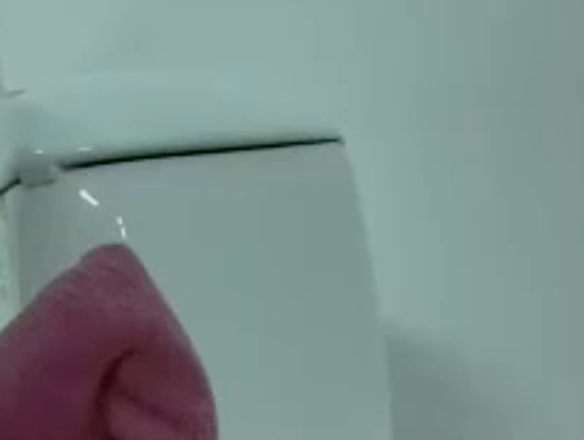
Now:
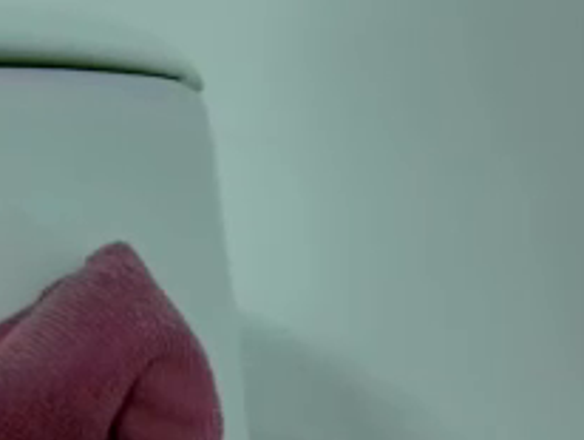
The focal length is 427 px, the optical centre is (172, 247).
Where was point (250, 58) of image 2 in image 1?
[320, 99]
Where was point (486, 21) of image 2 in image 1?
[509, 65]
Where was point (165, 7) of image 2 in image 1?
[235, 57]
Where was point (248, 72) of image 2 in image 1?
[319, 111]
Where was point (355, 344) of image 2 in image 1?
[429, 321]
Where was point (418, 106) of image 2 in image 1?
[463, 132]
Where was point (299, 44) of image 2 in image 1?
[362, 87]
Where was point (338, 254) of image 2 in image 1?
[409, 250]
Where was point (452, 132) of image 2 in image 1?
[491, 149]
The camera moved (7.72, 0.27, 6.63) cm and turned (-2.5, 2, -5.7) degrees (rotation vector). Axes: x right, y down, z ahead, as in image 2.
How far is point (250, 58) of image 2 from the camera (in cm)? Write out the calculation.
Same point in image 1: (320, 99)
Lens distortion: too large to triangulate
Depth ≈ 29.6 cm
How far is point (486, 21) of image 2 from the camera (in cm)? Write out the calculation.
Same point in image 1: (509, 65)
Lens distortion: too large to triangulate
Depth ≈ 17.6 cm
